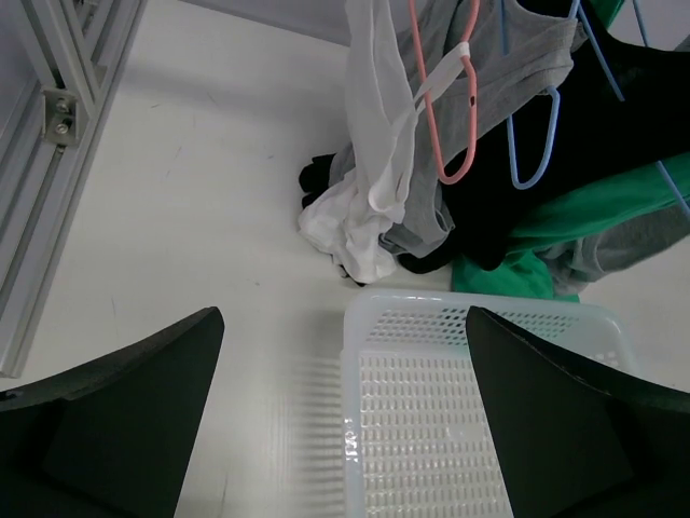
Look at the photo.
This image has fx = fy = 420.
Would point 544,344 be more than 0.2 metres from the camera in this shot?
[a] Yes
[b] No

b

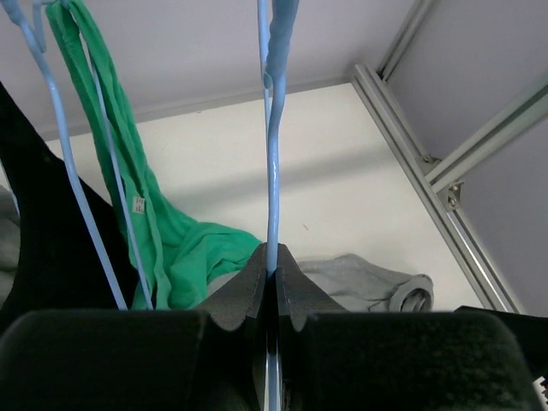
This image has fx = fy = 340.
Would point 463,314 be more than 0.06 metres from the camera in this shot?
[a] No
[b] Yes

a

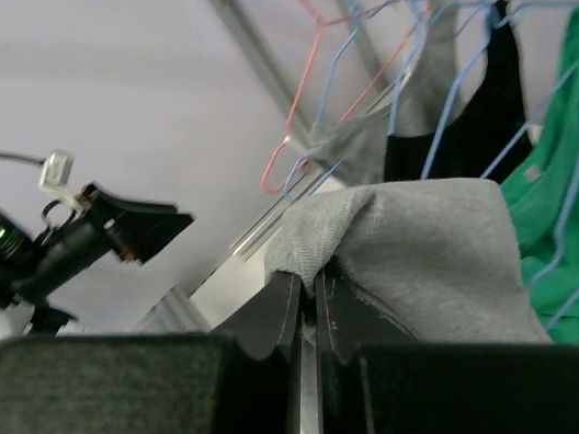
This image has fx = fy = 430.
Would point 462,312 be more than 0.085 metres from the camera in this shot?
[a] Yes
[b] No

a

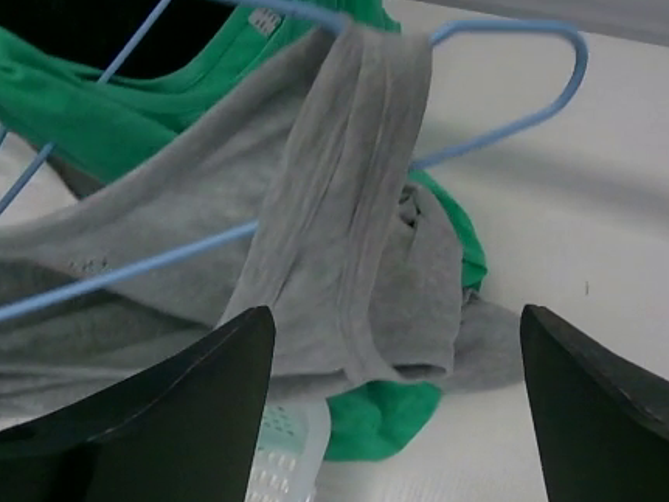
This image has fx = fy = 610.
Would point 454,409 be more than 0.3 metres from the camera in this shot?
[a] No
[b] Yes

b

